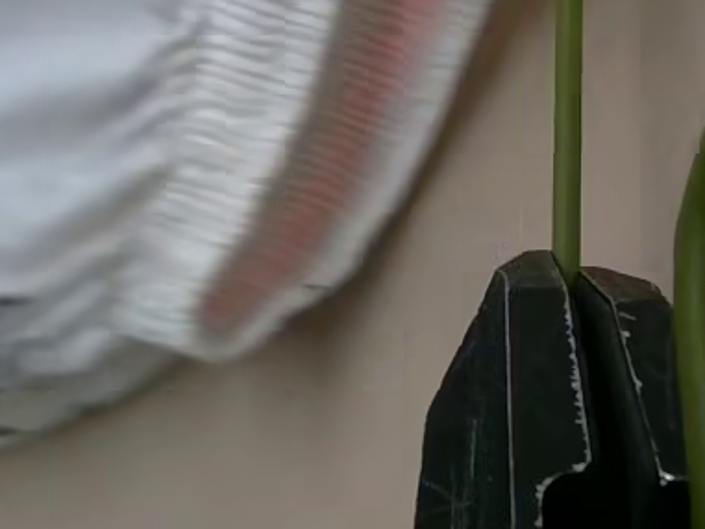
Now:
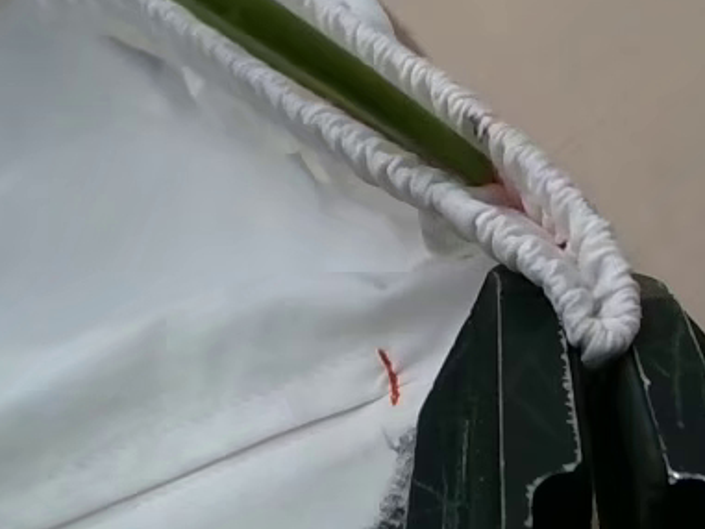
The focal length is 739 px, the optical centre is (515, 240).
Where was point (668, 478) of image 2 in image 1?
on the gripper
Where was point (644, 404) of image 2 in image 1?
on the gripper
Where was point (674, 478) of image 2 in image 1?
on the gripper
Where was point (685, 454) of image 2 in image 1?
on the gripper
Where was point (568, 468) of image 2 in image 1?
on the gripper
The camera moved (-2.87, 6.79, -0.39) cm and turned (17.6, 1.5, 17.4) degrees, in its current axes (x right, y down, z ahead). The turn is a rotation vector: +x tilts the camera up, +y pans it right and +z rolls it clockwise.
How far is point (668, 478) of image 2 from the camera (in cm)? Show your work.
Same point in image 1: it moves with the camera, so can't triangulate
Depth ≈ 5.9 cm
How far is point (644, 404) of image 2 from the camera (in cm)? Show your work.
Same point in image 1: it moves with the camera, so can't triangulate
Depth ≈ 6.5 cm
